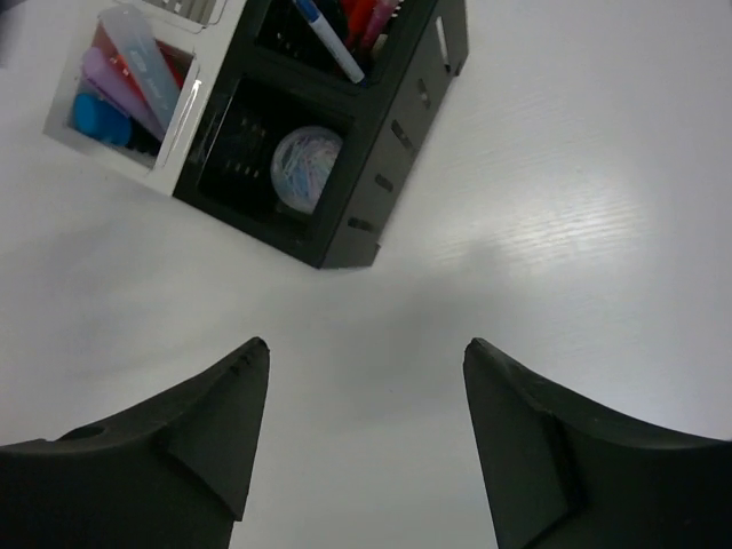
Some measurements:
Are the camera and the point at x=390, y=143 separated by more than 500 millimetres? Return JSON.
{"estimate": false}
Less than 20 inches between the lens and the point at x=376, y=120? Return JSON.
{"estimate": true}
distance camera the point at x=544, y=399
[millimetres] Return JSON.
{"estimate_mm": 90}
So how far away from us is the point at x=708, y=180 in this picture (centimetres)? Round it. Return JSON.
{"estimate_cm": 32}
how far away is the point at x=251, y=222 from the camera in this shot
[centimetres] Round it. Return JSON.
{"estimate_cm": 26}
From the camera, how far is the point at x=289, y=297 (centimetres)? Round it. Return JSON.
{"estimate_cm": 40}
